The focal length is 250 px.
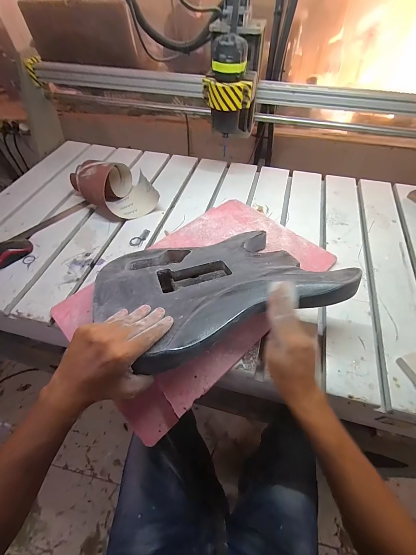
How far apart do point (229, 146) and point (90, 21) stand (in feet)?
2.210

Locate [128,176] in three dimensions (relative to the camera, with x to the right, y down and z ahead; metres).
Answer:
(-0.233, -0.290, 0.761)

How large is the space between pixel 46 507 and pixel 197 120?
1.542m

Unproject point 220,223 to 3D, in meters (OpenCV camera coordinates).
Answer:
(0.033, -0.136, 0.655)

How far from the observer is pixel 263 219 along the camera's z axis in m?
0.668

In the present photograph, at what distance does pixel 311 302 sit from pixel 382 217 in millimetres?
464

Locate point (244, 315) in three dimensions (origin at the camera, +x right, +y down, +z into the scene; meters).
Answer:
(0.057, 0.061, 0.384)

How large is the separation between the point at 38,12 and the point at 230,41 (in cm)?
90.6

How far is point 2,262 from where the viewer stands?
585 mm

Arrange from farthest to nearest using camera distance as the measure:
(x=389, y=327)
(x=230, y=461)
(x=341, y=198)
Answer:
(x=230, y=461) > (x=341, y=198) > (x=389, y=327)

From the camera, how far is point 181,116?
1068 millimetres

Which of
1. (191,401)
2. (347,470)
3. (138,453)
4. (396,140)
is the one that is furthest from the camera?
(396,140)

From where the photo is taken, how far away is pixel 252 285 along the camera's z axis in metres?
0.410

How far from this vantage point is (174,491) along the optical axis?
514 mm

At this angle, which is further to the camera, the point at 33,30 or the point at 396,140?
the point at 33,30

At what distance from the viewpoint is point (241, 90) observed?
59.7 cm

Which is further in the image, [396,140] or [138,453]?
[396,140]

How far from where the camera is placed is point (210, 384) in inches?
15.96

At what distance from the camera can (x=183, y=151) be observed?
1.085 m

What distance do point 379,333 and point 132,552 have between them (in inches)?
24.57

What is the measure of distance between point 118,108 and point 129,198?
0.615 metres

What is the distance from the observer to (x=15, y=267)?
0.585 m

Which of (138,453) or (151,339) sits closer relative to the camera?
(151,339)
